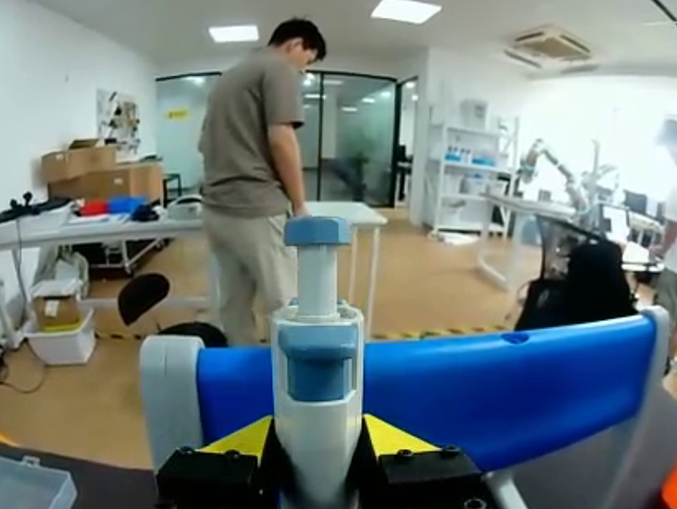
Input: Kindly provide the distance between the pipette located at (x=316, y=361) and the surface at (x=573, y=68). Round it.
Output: 509 cm.
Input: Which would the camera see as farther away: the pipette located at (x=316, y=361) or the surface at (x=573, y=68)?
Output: The surface at (x=573, y=68).
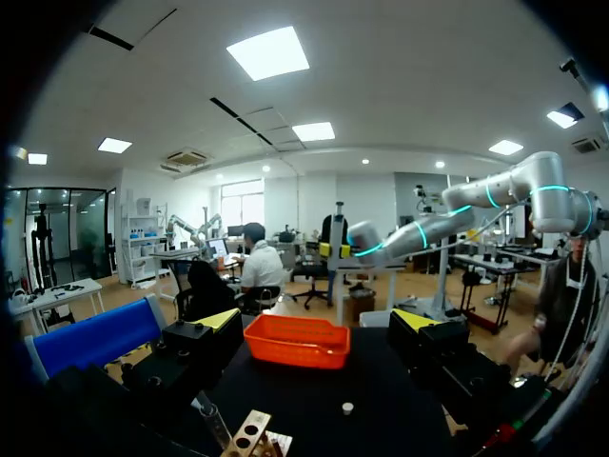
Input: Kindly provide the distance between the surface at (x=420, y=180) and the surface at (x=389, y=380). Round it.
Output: 563 cm.
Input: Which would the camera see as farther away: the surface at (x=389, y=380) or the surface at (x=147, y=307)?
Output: The surface at (x=389, y=380).
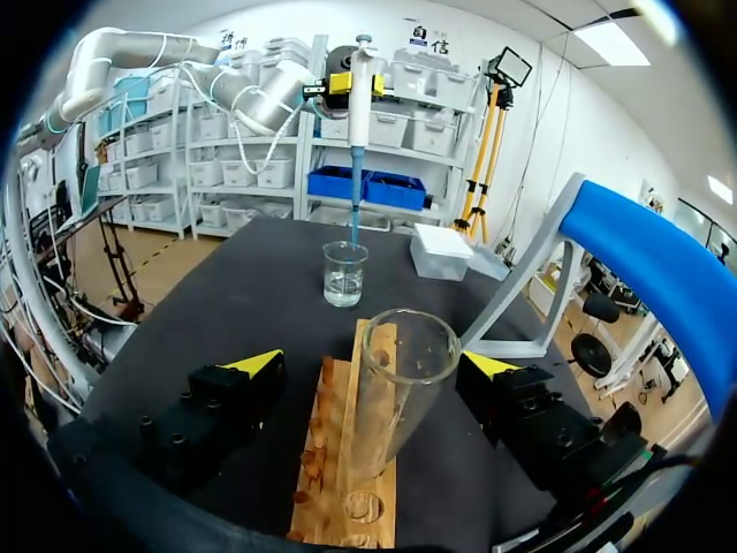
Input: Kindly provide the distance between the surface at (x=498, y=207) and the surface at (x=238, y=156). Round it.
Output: 266 cm.
